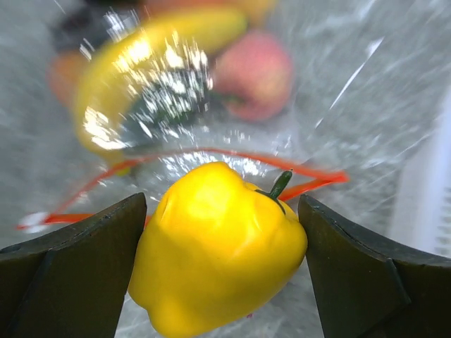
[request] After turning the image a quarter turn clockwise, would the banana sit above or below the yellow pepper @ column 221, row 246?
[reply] above
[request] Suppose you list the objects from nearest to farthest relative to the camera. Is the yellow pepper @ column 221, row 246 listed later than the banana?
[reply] no
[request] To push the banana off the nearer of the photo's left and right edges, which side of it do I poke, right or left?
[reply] right
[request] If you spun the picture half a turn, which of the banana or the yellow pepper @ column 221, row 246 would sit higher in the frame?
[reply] the yellow pepper
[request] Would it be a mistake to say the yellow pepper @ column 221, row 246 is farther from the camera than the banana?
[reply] yes
